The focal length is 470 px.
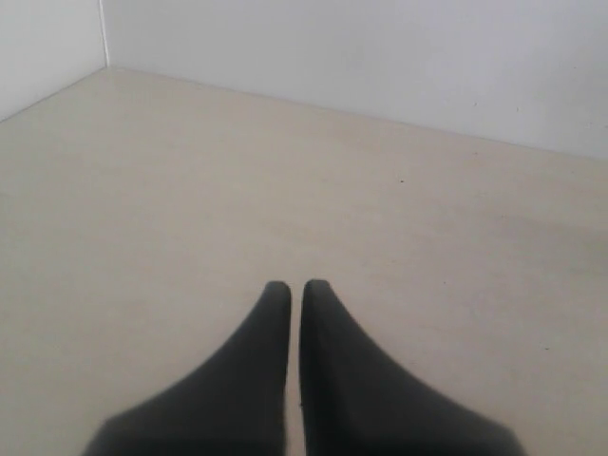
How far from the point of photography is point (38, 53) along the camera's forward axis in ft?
1.931

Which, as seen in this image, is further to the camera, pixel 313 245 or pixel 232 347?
pixel 313 245

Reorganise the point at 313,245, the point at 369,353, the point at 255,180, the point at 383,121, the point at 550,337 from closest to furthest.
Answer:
1. the point at 369,353
2. the point at 550,337
3. the point at 313,245
4. the point at 255,180
5. the point at 383,121

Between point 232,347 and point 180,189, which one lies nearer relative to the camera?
point 232,347

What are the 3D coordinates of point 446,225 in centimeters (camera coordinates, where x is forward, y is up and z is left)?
(46.1, -1.8, -14.2)

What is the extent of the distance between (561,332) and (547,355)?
3.2 cm

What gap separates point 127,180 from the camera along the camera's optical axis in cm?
47.3

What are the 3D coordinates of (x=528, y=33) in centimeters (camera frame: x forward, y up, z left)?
(56.4, 20.7, -27.0)

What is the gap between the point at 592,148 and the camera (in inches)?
24.71

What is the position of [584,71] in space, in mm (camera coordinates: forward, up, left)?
(575, 164, -344)

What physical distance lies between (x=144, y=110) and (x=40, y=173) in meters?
0.181

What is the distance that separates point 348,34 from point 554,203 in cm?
32.2

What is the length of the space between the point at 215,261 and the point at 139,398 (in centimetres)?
12.8

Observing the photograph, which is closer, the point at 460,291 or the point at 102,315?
the point at 102,315

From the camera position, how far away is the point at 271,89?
67.6 centimetres

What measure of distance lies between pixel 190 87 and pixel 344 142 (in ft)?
0.852

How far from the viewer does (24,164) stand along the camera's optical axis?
1.573ft

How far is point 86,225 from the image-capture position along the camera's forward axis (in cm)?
40.9

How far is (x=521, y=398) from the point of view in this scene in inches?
12.08

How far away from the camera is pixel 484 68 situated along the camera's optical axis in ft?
1.963

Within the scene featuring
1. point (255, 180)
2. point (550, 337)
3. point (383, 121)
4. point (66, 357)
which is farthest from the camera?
point (383, 121)

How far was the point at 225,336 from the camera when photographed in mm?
323

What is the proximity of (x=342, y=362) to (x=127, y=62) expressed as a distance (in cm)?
71.9
